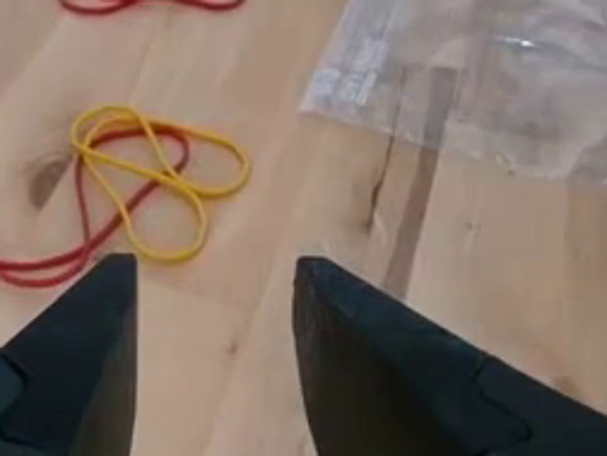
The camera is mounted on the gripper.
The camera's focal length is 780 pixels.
[INFO] the spot at (586, 162) z distance from camera (mm): 313
[INFO] camera-to-spot at (246, 365) distance (mm): 249
[INFO] the spot at (237, 242) distance to camera (mm): 278
[INFO] measured depth of the spot at (461, 271) (mm): 278
[INFO] the spot at (398, 182) depth estimate (mm): 300
[INFO] lens-to-spot at (446, 73) distance (mm): 338
[INFO] the spot at (538, 283) depth (mm): 277
